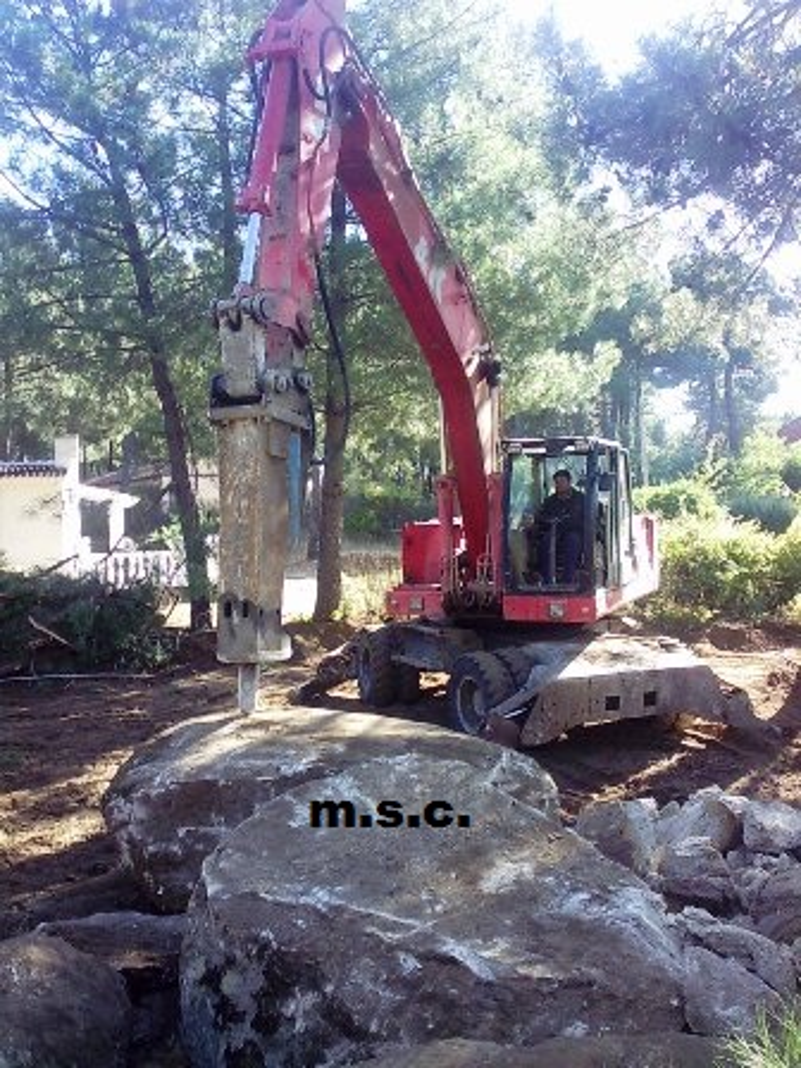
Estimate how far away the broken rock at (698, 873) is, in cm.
498.0
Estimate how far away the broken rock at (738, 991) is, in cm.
348.9
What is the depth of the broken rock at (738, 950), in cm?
396.3
